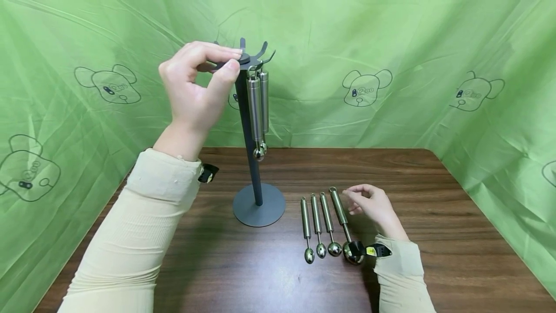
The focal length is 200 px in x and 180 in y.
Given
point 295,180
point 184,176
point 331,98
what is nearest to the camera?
point 184,176

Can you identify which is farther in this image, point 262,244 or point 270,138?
point 270,138

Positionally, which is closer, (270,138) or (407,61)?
(407,61)

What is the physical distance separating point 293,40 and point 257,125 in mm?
256

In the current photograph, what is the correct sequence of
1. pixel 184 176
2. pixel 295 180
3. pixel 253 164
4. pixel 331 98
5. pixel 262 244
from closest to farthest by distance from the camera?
pixel 184 176, pixel 253 164, pixel 262 244, pixel 331 98, pixel 295 180

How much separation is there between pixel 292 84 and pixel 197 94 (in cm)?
33.3

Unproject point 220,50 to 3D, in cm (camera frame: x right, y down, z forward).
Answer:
(-6.3, -12.3, 21.4)

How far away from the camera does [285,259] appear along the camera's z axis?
44.2cm

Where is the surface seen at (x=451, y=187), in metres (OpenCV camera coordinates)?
(0.511, 0.102, 0.600)

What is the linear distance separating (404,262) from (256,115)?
35.3 cm

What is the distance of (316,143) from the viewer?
684 millimetres

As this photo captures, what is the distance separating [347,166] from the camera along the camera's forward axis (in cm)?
64.2

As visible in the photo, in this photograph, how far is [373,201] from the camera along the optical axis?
407 millimetres

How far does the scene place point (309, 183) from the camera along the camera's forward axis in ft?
1.922

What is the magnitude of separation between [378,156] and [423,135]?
0.541 ft

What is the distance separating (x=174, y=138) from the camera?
0.228 meters

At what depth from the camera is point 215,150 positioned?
0.685m

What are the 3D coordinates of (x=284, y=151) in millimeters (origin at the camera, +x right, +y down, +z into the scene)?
(18, -17, 687)

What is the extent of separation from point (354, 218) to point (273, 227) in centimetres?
22.3

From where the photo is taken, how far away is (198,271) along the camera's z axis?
41.9cm

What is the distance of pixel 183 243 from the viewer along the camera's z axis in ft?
1.488

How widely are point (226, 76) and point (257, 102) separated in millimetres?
73

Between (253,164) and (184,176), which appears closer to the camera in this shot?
(184,176)
